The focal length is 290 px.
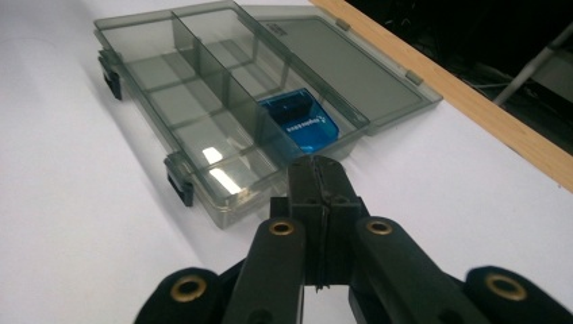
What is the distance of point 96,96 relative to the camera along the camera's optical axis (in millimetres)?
241

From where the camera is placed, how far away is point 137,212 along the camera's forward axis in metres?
0.189

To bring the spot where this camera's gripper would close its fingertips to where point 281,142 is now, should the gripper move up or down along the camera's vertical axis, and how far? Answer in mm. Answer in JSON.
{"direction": "up", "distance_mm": 20}

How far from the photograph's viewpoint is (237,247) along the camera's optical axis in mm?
187

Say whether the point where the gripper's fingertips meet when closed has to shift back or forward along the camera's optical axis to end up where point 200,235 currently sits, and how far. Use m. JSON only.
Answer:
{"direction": "forward", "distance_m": 0.076}

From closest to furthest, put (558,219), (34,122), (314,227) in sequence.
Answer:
1. (314,227)
2. (34,122)
3. (558,219)

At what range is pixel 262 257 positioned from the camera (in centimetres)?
6.2

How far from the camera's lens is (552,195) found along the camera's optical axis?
0.880ft

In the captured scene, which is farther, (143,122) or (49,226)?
(143,122)

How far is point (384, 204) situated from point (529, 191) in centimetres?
15.0

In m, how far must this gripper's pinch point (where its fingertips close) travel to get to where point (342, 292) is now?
0.105

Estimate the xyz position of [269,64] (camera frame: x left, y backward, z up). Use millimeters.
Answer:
(16, -287, 95)

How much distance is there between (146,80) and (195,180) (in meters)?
0.143

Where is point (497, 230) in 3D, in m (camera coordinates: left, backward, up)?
(-0.169, -0.233, -0.055)

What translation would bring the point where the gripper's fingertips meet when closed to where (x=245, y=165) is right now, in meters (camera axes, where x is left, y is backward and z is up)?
(0.040, -0.112, 0.004)

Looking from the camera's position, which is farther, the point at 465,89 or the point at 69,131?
the point at 465,89

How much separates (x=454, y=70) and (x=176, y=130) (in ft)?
6.080

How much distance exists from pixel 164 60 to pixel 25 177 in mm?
152

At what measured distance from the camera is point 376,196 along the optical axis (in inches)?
9.12

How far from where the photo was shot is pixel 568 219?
253mm

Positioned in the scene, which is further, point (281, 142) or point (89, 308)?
point (281, 142)

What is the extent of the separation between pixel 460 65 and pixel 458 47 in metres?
0.433

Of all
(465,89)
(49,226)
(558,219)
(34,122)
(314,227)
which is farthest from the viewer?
(465,89)

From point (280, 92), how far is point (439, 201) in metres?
0.171

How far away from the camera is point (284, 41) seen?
1.103 ft

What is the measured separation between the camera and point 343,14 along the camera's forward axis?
0.457 m

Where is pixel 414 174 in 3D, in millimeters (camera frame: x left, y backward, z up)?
(-111, -253, -11)
